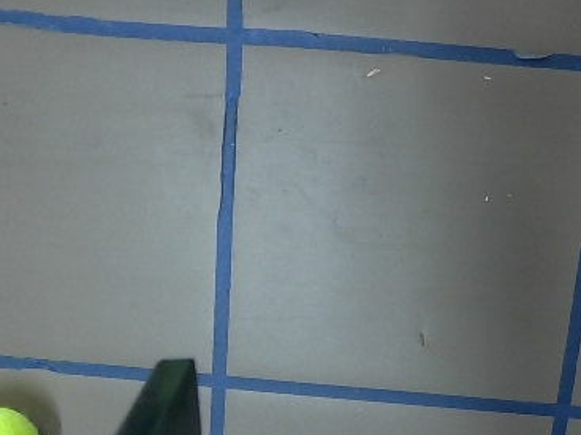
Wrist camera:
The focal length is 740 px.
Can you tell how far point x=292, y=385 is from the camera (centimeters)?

52.2

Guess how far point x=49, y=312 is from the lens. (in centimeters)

52.9

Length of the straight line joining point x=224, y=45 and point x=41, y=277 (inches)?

8.0

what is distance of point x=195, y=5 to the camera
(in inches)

18.2

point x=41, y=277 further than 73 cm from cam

No

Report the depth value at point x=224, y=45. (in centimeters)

46.5

